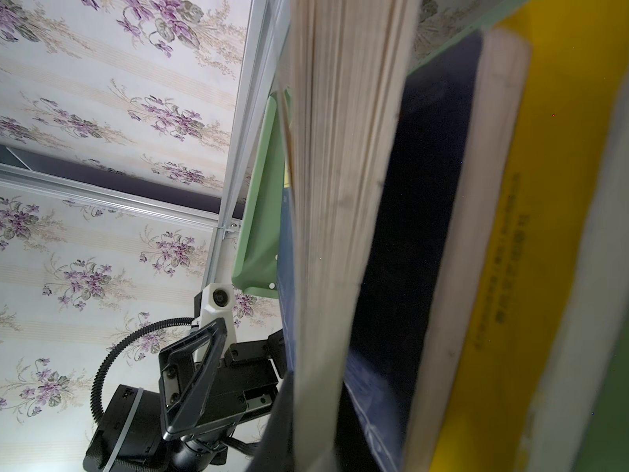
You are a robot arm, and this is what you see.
I want to know how far the point at (220, 329) is from the camera. (in m)

0.224 m

Of the point at (543, 19) and the point at (135, 240), which is a longer way from the camera?

the point at (135, 240)

What's the depth of the point at (227, 45) in this frame? (in m)

0.308 m

